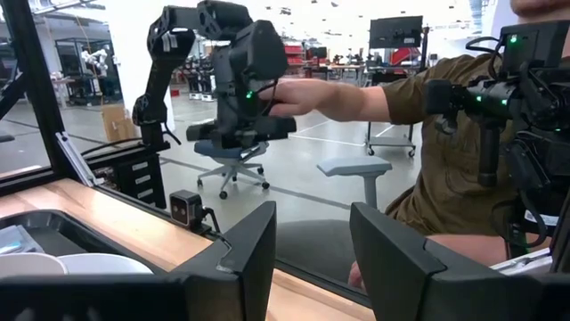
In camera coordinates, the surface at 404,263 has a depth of 66 mm.
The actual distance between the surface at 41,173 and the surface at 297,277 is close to 645 mm.
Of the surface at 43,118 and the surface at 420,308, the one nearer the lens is the surface at 420,308.
